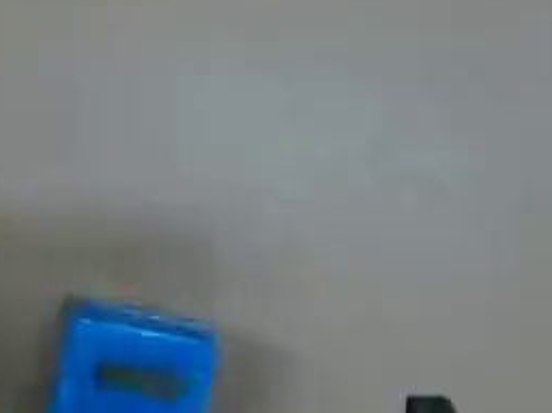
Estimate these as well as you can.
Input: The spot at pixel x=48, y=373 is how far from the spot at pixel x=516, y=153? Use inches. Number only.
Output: 7.8
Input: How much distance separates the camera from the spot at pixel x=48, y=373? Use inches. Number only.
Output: 12.2
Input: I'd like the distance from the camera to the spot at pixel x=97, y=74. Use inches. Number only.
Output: 12.2
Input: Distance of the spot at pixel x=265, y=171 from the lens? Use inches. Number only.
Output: 12.6
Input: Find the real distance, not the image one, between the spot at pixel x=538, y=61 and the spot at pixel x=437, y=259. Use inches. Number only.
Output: 3.5
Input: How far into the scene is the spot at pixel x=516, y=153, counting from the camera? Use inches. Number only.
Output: 13.2
